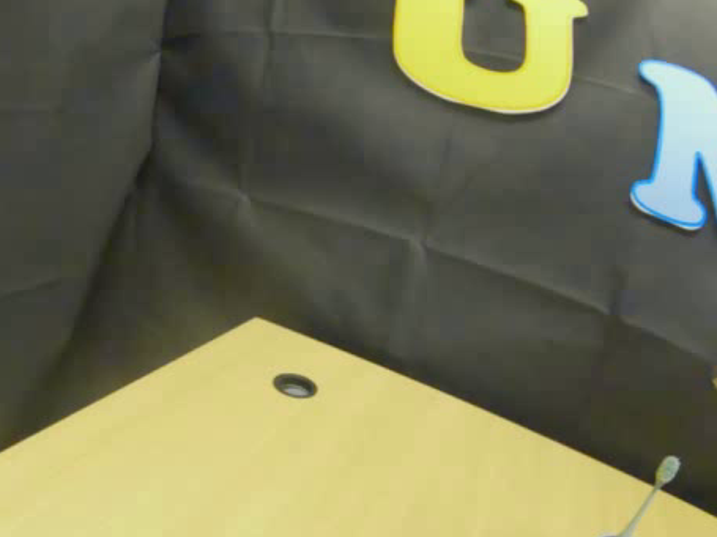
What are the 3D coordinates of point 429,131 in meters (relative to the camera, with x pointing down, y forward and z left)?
(-0.216, 0.680, -0.109)

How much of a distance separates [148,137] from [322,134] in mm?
328

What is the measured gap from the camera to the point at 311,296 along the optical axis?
0.739 metres

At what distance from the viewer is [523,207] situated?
645mm

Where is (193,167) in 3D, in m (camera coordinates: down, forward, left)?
(-0.198, 0.795, 0.257)

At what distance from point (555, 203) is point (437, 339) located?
26.7cm

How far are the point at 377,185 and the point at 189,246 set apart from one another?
13.11 inches

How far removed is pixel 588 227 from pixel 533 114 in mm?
173

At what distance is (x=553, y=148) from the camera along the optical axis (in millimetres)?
617

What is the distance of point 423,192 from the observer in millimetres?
688

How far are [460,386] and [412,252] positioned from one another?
0.703 ft

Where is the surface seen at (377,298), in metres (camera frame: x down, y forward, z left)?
(0.046, 0.713, -0.027)

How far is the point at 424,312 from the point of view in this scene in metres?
0.694

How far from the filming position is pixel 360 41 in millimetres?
695

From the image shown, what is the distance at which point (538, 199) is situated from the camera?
0.636m

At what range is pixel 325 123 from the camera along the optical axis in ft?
2.369

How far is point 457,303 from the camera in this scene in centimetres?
67.9

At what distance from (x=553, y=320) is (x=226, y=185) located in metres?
0.525
